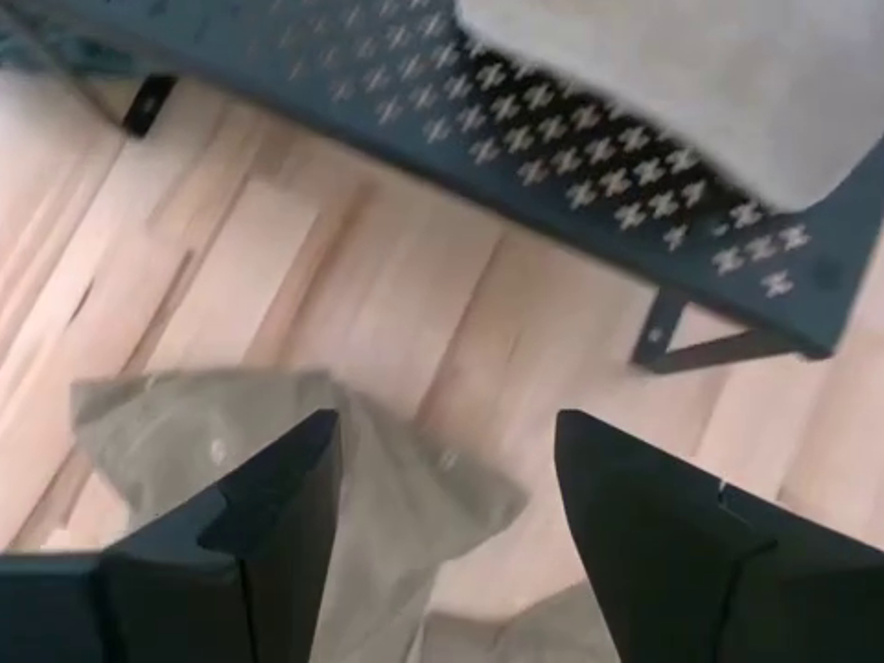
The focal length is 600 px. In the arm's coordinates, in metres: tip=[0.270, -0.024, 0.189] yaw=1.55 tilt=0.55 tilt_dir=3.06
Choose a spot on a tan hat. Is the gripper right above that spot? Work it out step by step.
Tan hat: at (196, 435)
Where the gripper would land: (412, 450)
Gap right in the image ≈ -0.090 m
Gap up in the image ≈ 0.006 m
Image right, in the arm's axes = (cos(yaw), sin(yaw)) = (cos(1.55), sin(1.55)) = (0.021, 1.000)
Image up, in the arm's axes = (-sin(yaw), cos(yaw)) = (-1.000, 0.021)
Move = gap right * image right + gap up * image up = -0.090 * (0.021, 1.000) + 0.006 * (-1.000, 0.021) = (-0.008, -0.090) m
Goal = tip + move = (0.270, -0.024) + (-0.008, -0.090) = (0.262, -0.114) m
Length of the move = sqrt((-0.008)^2 + (-0.090)^2) = 0.090 m
Lined up (within 0.02 m)? 0.090 >= 0.02, so no
